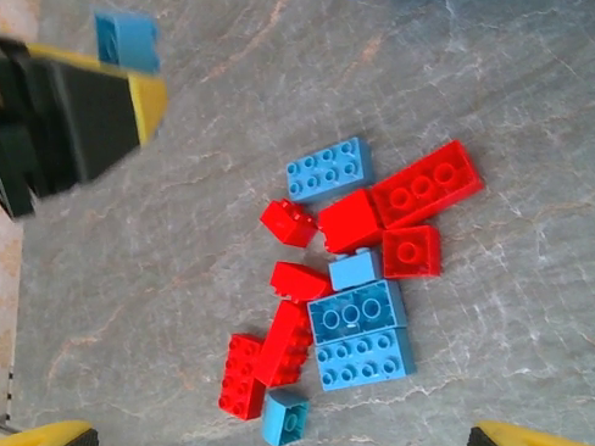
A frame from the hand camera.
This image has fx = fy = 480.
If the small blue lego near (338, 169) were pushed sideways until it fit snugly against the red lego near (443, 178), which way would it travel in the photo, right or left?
right
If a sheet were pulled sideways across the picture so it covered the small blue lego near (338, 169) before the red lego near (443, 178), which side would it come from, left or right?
left
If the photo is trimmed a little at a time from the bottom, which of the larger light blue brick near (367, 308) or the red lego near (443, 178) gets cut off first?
the larger light blue brick
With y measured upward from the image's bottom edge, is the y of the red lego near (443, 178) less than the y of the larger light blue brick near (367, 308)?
no
